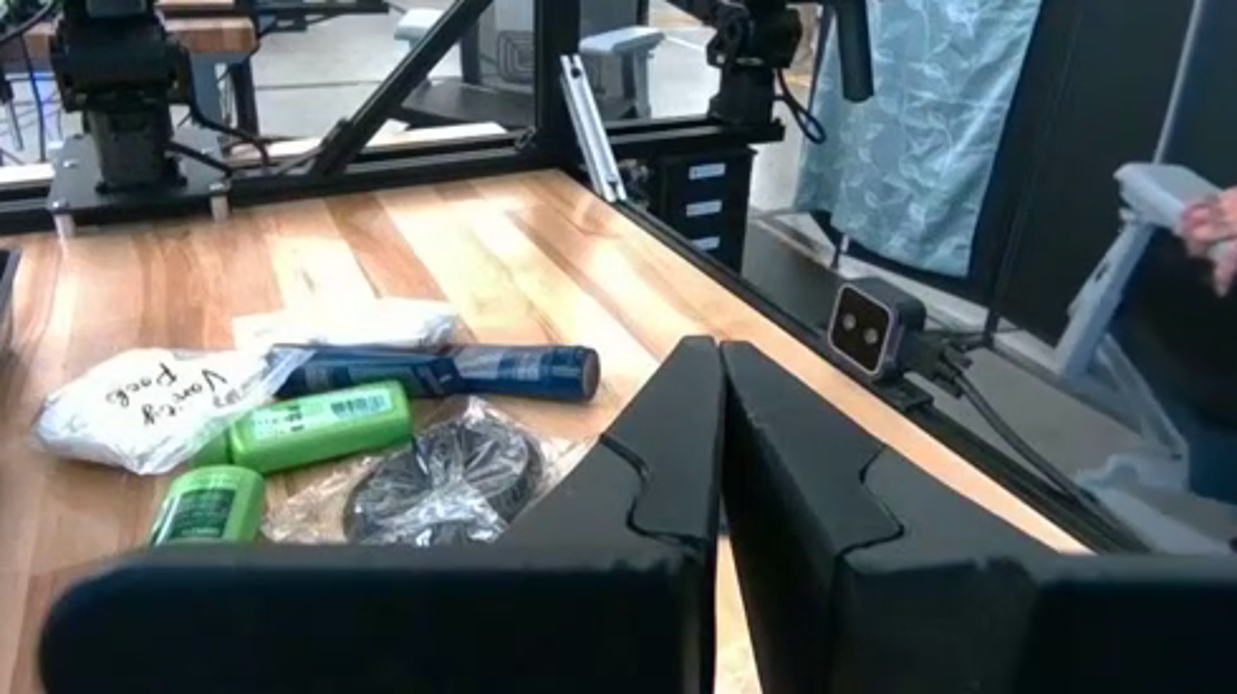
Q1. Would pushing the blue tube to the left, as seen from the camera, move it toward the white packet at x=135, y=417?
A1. yes

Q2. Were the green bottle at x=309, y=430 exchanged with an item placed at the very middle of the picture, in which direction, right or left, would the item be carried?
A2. left

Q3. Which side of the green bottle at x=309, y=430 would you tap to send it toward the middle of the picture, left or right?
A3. left

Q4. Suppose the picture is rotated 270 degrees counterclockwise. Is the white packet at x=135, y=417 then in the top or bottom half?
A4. top

